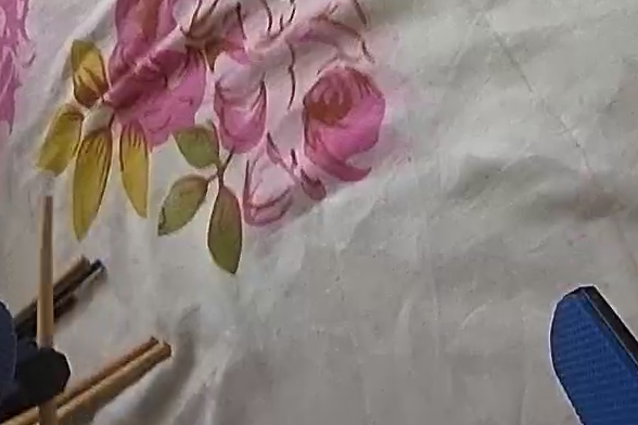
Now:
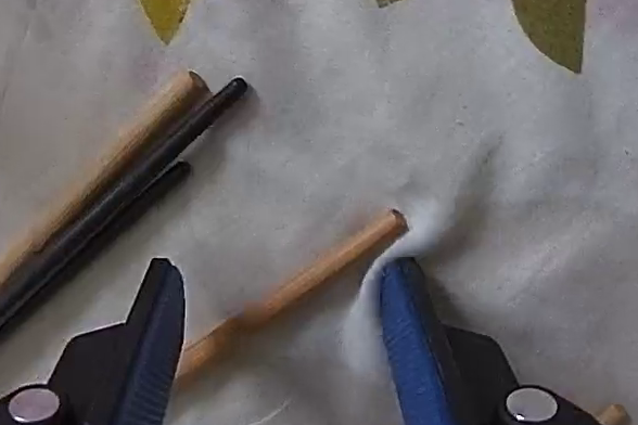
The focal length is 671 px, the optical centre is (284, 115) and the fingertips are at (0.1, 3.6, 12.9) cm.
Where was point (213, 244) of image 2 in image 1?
[77, 339]
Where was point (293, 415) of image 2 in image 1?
out of view
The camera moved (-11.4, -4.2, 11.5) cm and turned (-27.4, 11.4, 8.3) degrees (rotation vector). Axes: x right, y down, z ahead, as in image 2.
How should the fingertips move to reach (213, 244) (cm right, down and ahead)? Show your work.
Match in image 1: (77, 339)
Lens distortion: large, but it mostly cancels out here
With the camera's turn undone = (77, 339) rotated by (27.4, -11.4, -8.3) degrees = (-54, 52)
Parallax in x = -54 - 213 = -267 px
Pixels from centre = -54 - 284 = -338 px
Depth = (focal length × move right - pixels from centre × move ahead) / parallax = (671 × (-11.4) - (-338) × 11.5) / (-267) = (-7649.4 - (-3887)) / (-267) = -3762.4 / (-267) = 14.1 cm
Right of the camera = (x - centre x) × depth / focal length = (213 - 284) × 14.1 / 671 = -1.5 cm
Down from the camera = (y - centre y) × depth / focal length = (244 - 115) × 14.1 / 671 = 2.7 cm
Offset = (right, down, depth) - fingertips = (-1.5, 2.7, 14.1) - (0.1, 3.6, 12.9) = (-1.6, -0.9, 1.2) cm
Is that point where the fingertips would close? maybe
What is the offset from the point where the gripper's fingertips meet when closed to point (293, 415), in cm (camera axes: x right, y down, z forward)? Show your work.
Match in image 1: out of view, so can't triangulate
Depth by eye ≈ 13.6 cm
Right of the camera ≈ 0.2 cm
Down from the camera ≈ 6.6 cm
Offset = (right, down, depth) - fingertips = (0.2, 6.6, 13.6) - (0.1, 3.6, 12.9) = (0.1, 3.0, 0.7) cm
Is that point where the fingertips would close? no
